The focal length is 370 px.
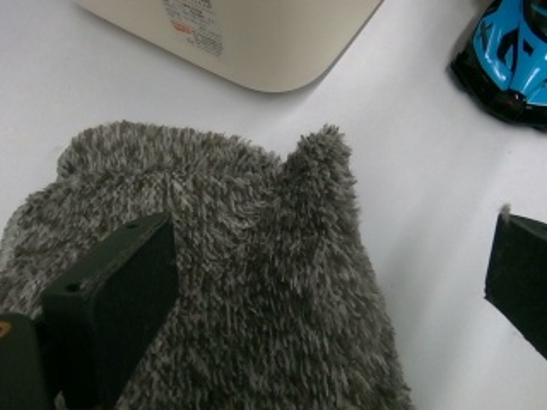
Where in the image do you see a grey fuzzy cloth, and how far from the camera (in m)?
[262, 257], 0.122 m

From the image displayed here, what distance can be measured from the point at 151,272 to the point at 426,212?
0.401ft

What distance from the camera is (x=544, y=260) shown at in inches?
2.87

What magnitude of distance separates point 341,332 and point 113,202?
0.285 feet

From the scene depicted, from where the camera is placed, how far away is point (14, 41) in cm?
21.7

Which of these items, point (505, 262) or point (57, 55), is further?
point (57, 55)

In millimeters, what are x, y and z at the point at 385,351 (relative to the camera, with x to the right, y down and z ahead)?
(34, 44, 109)

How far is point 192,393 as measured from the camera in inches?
4.17

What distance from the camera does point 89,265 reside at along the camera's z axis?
0.231 feet

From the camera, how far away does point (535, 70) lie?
158mm

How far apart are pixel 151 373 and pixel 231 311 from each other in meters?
0.028

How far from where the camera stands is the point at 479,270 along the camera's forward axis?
0.148 meters

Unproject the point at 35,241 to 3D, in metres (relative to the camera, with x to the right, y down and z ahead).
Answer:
(-0.079, 0.012, 0.128)

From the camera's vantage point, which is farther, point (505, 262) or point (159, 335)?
point (159, 335)

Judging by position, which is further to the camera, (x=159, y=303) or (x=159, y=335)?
(x=159, y=335)

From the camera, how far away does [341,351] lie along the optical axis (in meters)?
0.104

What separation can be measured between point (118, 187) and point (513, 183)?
16.5 centimetres

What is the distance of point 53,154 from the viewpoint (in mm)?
187
